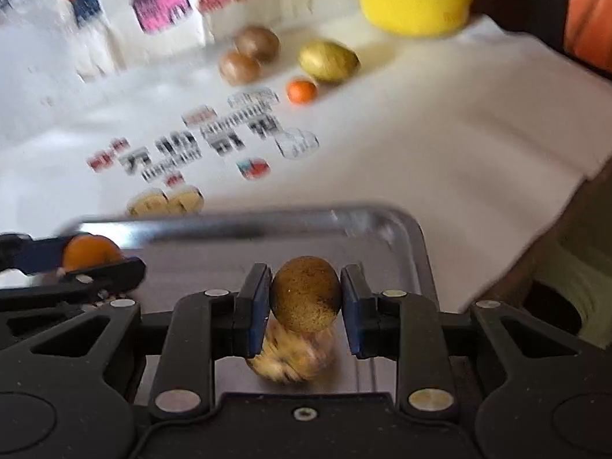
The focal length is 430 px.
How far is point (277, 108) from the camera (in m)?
0.50
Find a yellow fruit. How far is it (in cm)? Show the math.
Pixel: (324, 59)
Opposite edges: (303, 48), (352, 75)
Size in pixels = sqrt((352 - 303)**2 + (75 - 48)**2) = 56 px
True size ~ 6.9 cm
Depth = focal length * true size / size in pixels = 430 * 6.9 / 56 = 53.0 cm
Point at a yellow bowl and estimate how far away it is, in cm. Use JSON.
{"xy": [433, 10], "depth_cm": 55.9}
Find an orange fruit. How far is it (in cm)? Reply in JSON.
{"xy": [86, 250], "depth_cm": 20.5}
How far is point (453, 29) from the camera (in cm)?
59.6
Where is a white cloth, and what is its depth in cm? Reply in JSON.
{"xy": [478, 132], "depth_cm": 42.7}
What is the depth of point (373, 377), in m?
0.24
